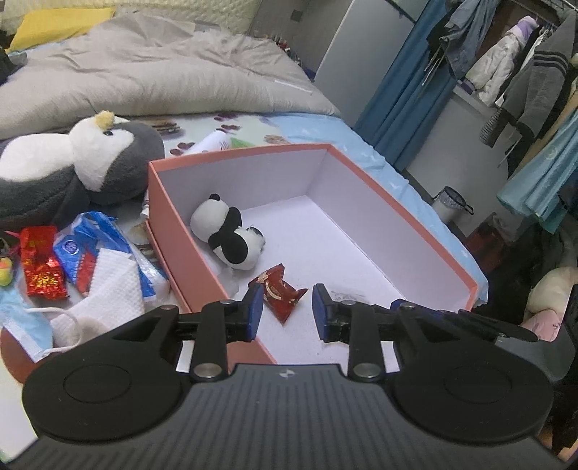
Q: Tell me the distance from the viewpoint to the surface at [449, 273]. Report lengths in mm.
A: Roughly 347 mm from the viewpoint.
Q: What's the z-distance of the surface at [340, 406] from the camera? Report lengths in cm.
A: The camera is 4.7 cm from the surface at [340, 406].
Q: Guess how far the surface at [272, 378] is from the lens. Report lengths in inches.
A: About 2.2 in from the camera.
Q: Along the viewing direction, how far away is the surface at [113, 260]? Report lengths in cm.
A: Depth: 22.8 cm.
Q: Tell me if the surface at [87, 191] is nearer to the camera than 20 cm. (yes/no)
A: no
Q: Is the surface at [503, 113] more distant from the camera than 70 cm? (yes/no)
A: yes
